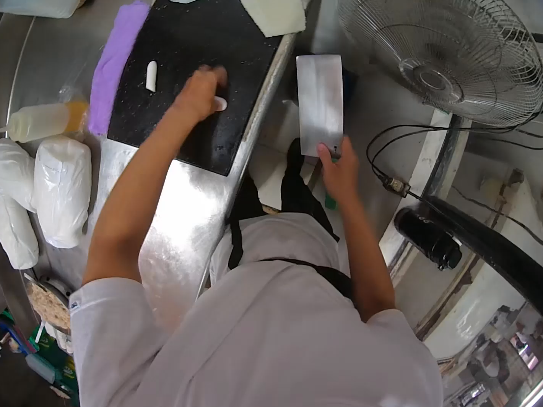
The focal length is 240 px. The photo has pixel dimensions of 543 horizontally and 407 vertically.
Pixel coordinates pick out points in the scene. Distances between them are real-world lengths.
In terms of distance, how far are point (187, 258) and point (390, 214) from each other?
23.56 inches

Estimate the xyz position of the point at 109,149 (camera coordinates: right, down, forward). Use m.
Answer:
(-0.392, -0.134, 0.466)

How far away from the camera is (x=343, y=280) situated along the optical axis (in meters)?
0.466

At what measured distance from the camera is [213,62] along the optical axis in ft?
1.352

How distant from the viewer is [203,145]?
478 mm

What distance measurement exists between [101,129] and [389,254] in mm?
885

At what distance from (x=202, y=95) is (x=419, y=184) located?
2.071 ft

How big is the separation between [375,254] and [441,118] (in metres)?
0.484

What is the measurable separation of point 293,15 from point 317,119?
0.252 metres

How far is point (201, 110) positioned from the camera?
0.351m

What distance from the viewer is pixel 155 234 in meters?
0.567

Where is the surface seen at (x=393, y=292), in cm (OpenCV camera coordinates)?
(22.9, 16.3, 37.3)

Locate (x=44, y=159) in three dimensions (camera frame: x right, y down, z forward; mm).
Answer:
(-485, -99, 321)

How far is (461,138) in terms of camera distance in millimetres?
546

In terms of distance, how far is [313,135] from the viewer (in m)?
0.449

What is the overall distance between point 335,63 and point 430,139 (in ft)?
1.388

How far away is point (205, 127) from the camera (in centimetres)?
46.5

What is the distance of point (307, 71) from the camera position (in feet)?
1.259
